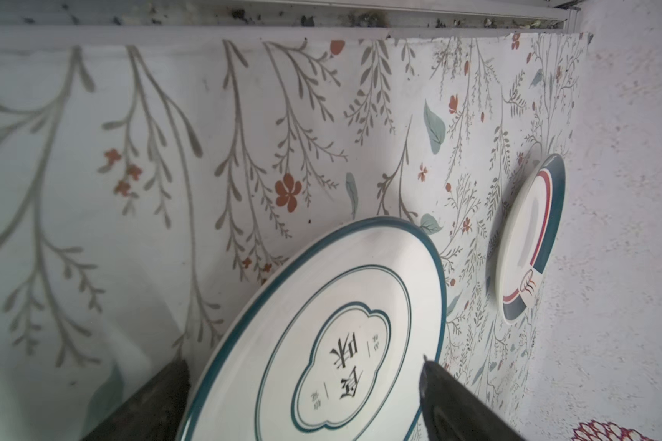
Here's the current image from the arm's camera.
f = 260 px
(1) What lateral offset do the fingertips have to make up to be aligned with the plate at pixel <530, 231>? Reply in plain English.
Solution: Seen from the wrist camera, the plate at pixel <530, 231> is offset from the fingertips by 28.0 centimeters right.
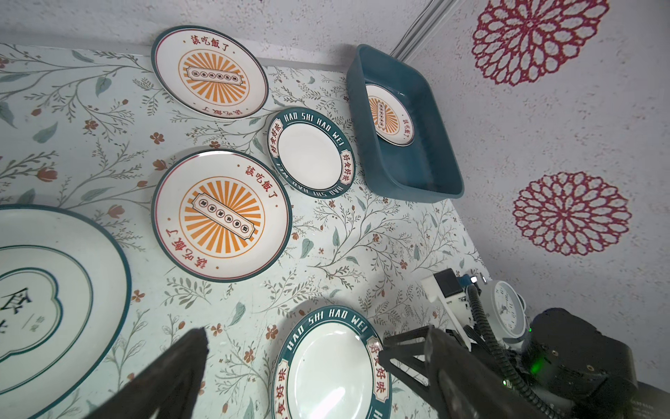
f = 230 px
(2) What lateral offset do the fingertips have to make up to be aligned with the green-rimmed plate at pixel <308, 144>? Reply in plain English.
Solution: Seen from the wrist camera, the green-rimmed plate at pixel <308, 144> is offset from the fingertips by 0.8 centimeters left.
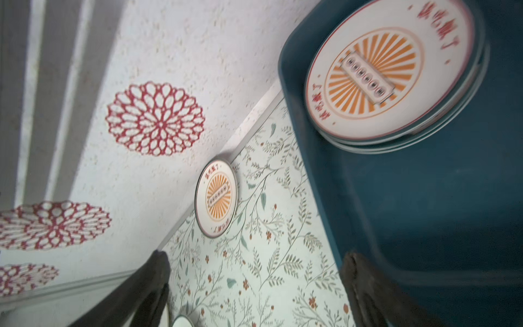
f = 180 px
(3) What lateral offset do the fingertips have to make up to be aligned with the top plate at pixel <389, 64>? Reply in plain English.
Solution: Seen from the wrist camera, the top plate at pixel <389, 64> is offset from the fingertips by 15.8 centimeters right.
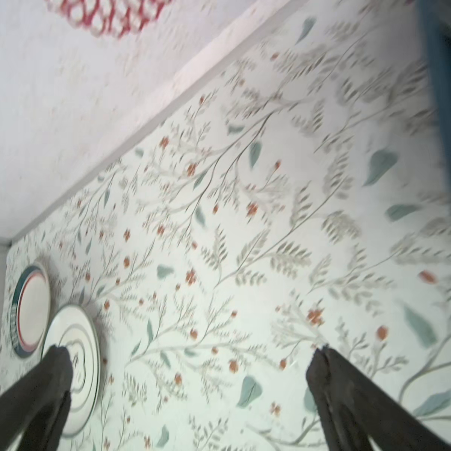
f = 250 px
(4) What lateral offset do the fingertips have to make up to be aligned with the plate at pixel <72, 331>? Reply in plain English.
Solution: Seen from the wrist camera, the plate at pixel <72, 331> is offset from the fingertips by 20.9 centimeters left.
